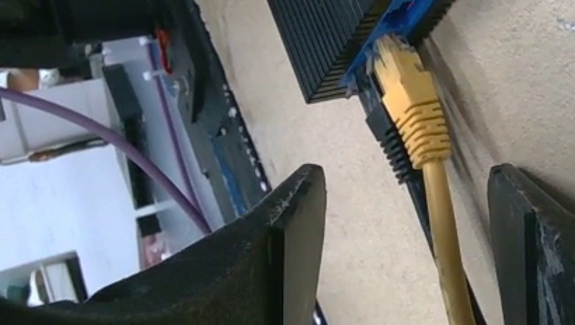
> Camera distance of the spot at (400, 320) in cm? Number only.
23.1
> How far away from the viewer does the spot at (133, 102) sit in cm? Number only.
73.4
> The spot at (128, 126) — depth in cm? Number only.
75.1
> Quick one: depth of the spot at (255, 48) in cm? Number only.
31.1
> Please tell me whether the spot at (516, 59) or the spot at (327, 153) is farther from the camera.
spot at (327, 153)
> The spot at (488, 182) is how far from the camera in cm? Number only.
14.5
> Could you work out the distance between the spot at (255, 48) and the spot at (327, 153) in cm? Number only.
8.2
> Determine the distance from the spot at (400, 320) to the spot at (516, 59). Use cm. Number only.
13.1
